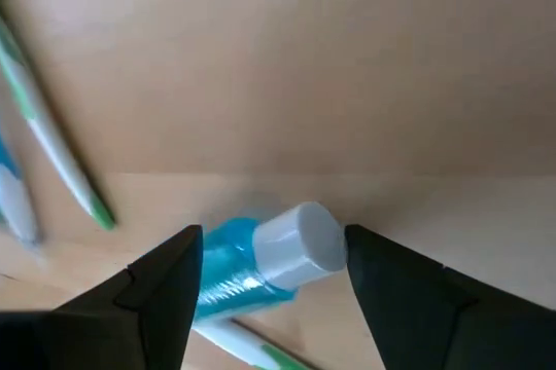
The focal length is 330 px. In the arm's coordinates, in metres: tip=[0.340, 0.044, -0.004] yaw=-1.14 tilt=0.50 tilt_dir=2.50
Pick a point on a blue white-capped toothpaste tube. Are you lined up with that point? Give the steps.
Blue white-capped toothpaste tube: pixel (269, 258)
Going straight down, the gripper lands at: (278, 239)
Gap right in the image ≈ 0.001 m
Gap up in the image ≈ 0.002 m
Image right, in the arm's axes = (cos(yaw), sin(yaw)) = (cos(-1.14), sin(-1.14)) = (0.418, -0.909)
Image up, in the arm's axes = (-sin(yaw), cos(yaw)) = (0.909, 0.418)
Move = gap right · image right + gap up · image up = 0.001 · (0.418, -0.909) + 0.002 · (0.909, 0.418) = (0.002, 0.000) m
Target = tip + move = (0.340, 0.044) + (0.002, 0.000) = (0.342, 0.044) m
Distance to move = √(0.002² + 0.000²) = 0.002 m
Lined up (within 0.02 m)? 0.002 < 0.02, so yes
